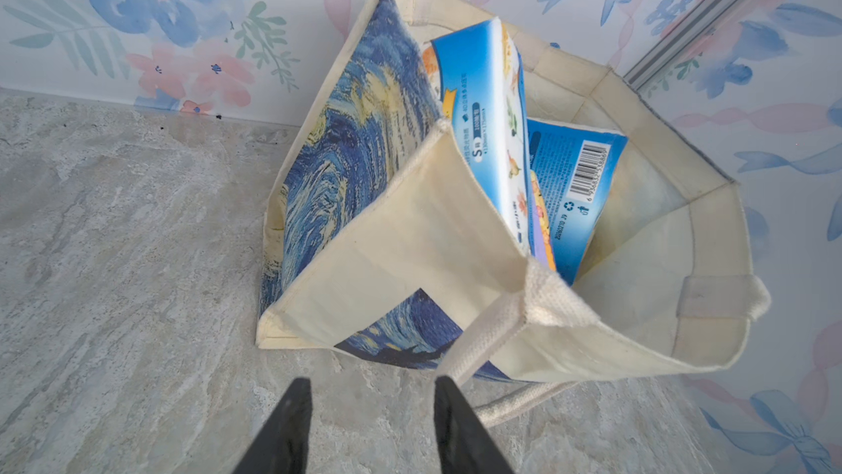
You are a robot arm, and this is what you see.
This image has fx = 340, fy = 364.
- Along the approach vector, what's the offset from the TCP to the bag at pixel (x=396, y=261) (m)? Return JSON.
- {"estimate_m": 0.088}
- By how much should the gripper move forward to bring its tips level with the white barcode at pixel (x=585, y=180) (m)? Return JSON.
- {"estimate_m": 0.202}
- aligned with the bag at pixel (x=396, y=261) within 0.01 m? Return JSON.
- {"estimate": false}
